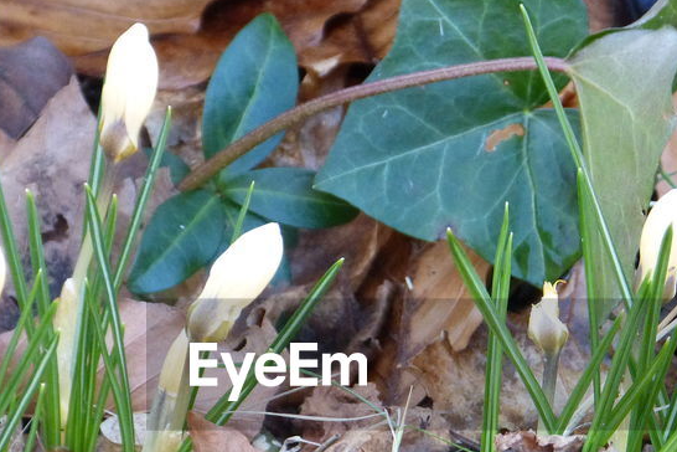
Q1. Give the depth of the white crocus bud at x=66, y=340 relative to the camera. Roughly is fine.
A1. approx. 38 cm

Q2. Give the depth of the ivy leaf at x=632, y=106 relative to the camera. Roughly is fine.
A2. approx. 39 cm

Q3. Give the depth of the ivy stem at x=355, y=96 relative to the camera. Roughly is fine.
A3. approx. 42 cm

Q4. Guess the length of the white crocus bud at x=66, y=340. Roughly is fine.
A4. approx. 3 cm

